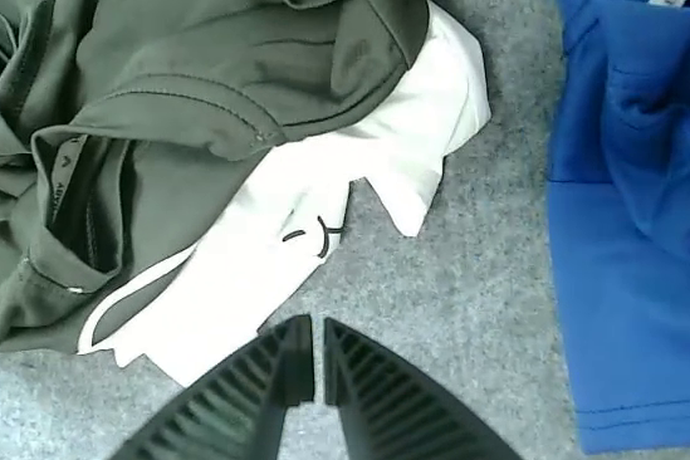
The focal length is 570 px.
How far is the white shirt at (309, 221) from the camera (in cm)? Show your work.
True size ≈ 18.2 cm
Opposite edges: (155, 362), (483, 64)
Size in the image = sqrt((483 - 155)^2 + (362 - 64)^2) = 443 px
Depth = focal length * true size / size in the image = 570 * 18.2 / 443 = 23.4 cm
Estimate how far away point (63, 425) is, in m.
0.289
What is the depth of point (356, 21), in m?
0.182
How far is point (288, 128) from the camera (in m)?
0.187
